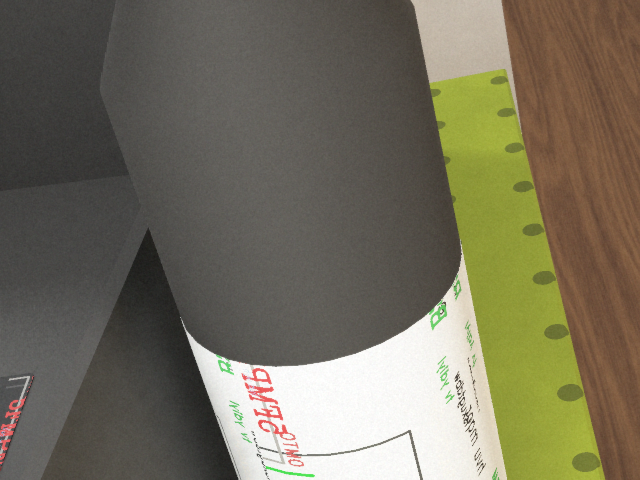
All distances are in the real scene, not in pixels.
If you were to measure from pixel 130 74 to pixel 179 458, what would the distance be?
5.53 inches

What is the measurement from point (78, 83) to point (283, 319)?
451mm

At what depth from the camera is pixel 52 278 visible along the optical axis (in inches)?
27.84

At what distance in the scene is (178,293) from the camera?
36.0 cm

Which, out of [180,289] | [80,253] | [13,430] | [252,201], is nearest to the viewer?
[252,201]

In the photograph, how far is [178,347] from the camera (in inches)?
16.29

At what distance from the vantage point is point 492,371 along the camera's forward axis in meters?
0.565

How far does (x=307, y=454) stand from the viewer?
368mm

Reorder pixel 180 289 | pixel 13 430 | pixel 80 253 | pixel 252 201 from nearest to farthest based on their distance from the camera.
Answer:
pixel 252 201 < pixel 180 289 < pixel 13 430 < pixel 80 253

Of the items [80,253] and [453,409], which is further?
[80,253]

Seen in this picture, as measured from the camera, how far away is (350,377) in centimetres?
35.1

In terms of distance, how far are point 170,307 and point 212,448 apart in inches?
2.26

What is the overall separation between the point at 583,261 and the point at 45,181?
3.831ft

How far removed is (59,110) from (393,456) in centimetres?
45.9

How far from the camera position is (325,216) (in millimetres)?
323

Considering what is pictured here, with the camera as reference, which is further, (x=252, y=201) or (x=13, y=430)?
(x=13, y=430)

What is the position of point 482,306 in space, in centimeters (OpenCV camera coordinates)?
(7.8, 3.2, 60.5)

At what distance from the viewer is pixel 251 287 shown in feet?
1.100

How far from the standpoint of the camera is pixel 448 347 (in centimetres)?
36.7

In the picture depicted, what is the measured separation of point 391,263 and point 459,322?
0.139 ft

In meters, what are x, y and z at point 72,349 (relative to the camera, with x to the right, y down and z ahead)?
(-0.127, 0.056, 0.646)

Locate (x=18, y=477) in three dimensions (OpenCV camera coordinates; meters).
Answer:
(-0.137, 0.108, 0.573)
